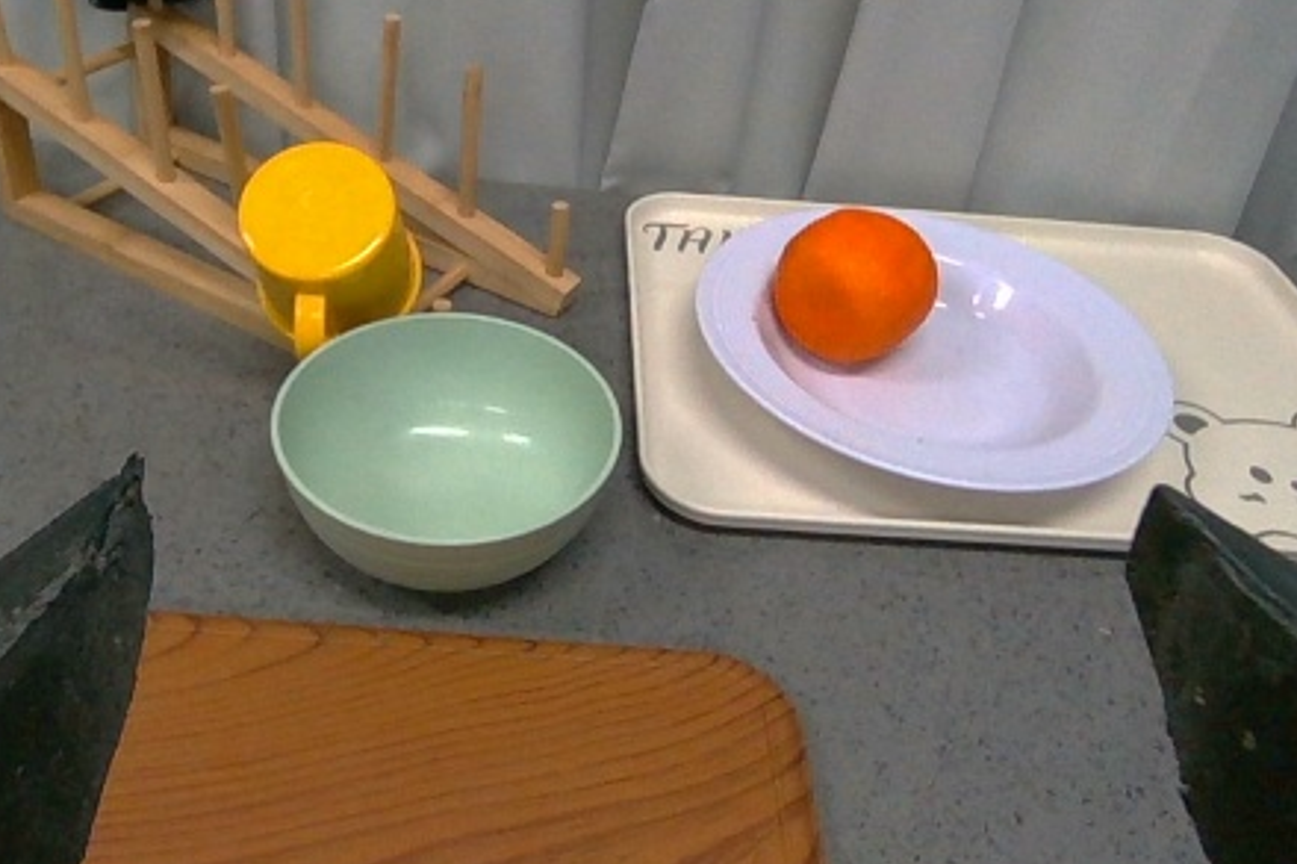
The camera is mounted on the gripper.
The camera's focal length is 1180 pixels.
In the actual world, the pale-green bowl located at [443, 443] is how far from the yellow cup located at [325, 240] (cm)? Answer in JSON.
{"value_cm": 10.4}

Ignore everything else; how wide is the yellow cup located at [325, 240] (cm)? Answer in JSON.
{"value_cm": 6.5}

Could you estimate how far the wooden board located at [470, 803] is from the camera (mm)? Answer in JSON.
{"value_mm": 375}

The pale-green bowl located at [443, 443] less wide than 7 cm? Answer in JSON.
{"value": false}

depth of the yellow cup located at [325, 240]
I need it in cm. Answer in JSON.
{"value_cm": 49.6}

